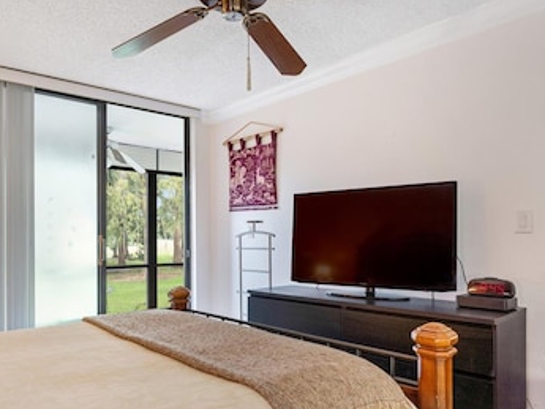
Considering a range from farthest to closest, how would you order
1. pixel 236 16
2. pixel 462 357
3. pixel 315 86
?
pixel 315 86 > pixel 462 357 > pixel 236 16

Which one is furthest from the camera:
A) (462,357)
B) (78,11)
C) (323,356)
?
(78,11)

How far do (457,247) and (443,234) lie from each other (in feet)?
0.90

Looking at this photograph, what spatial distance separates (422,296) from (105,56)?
2.75 m

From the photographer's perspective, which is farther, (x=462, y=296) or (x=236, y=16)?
(x=462, y=296)

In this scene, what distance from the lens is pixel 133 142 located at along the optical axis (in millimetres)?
4960

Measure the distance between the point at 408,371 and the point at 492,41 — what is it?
6.45 ft

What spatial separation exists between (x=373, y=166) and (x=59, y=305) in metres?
2.77

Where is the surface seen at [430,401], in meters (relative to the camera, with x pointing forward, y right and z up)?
(1.44, 0.51, -0.64)

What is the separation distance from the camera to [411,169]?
3.14m

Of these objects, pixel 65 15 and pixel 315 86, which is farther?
pixel 315 86

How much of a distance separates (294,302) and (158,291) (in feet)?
7.47

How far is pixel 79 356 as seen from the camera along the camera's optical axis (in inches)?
59.2

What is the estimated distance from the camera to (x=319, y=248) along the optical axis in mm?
3206

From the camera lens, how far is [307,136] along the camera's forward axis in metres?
3.83

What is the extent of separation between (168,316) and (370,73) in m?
2.30

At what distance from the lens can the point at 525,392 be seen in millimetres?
2490

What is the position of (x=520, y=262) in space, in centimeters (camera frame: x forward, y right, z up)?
(263, 139, -34)

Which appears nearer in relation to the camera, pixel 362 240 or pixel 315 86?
pixel 362 240

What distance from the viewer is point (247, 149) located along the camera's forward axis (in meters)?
4.35

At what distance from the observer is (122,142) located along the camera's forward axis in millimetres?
4839

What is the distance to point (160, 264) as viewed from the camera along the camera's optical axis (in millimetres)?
4803

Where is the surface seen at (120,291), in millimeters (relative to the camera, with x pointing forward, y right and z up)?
(4370, -1517, -873)
